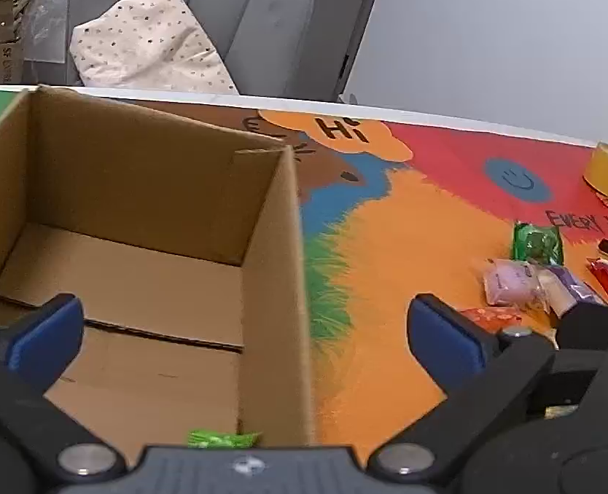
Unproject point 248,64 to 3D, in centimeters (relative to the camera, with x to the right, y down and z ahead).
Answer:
(-10.5, -35.5, 101.7)

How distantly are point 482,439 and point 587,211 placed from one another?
628mm

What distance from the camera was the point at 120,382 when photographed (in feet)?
0.861

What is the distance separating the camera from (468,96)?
153.1cm

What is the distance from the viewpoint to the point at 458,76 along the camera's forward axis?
1571mm

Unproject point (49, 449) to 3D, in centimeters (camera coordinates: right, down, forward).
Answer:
(-3.2, 2.7, 6.1)

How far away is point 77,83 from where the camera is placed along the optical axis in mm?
898

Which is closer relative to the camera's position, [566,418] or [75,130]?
[566,418]

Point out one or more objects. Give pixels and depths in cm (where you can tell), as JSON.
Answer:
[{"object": "cardboard box", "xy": [135, 194], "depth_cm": 31.4}, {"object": "green packet", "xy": [222, 438]}]

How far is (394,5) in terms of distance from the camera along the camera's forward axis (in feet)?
6.126

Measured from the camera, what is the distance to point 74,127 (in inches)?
11.15

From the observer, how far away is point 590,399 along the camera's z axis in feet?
0.248

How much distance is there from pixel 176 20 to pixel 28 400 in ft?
3.242

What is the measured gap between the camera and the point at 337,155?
0.527 m

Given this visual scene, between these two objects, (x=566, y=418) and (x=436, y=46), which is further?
(x=436, y=46)

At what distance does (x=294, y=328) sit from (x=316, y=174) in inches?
11.54

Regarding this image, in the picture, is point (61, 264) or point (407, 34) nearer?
point (61, 264)

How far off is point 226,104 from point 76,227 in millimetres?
265
